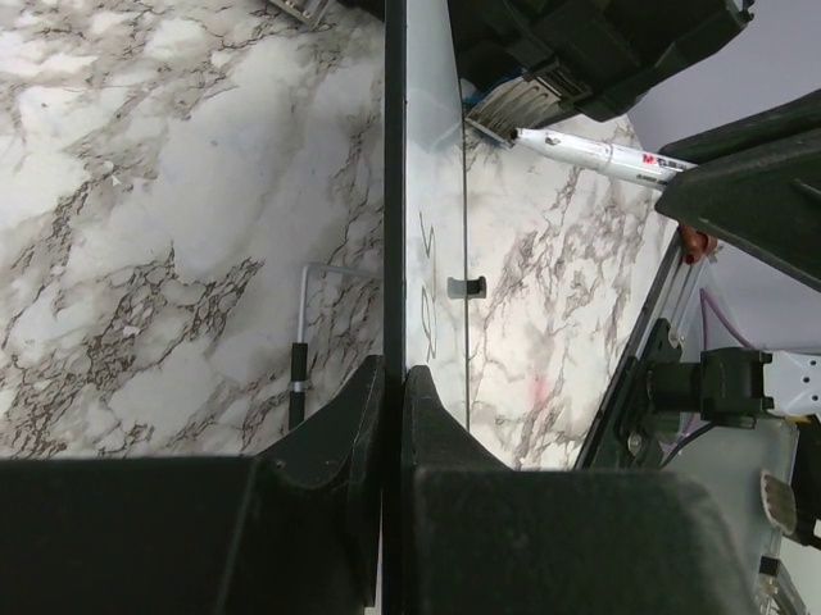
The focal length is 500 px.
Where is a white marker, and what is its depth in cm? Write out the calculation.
Position in the image: (639, 167)
Opposite edges: (512, 135), (674, 176)
Apparent span = sqrt((674 - 512)^2 + (176 - 135)^2) = 167 px
True span ≈ 5.1 cm
Depth = focal length * true span / apparent span = 500 * 5.1 / 167 = 15.3 cm
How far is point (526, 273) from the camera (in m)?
0.516
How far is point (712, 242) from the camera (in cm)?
75.5
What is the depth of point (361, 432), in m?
0.091
